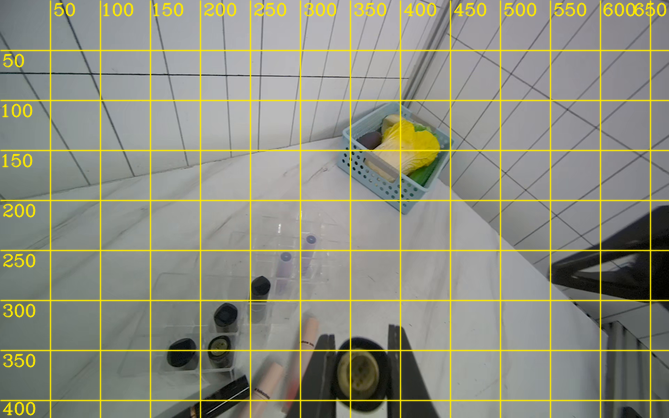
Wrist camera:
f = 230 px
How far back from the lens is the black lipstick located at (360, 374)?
83mm
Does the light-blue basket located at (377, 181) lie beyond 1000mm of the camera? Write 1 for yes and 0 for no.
0
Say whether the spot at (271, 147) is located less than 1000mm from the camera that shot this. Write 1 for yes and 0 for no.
1
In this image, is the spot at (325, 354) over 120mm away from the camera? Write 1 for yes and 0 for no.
0
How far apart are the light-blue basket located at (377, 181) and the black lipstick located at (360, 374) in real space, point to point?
419mm
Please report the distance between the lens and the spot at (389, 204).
504mm
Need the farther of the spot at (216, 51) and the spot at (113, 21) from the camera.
The spot at (216, 51)
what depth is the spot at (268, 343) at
278mm
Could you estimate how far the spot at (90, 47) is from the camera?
263mm
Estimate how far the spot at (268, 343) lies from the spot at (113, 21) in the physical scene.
383mm
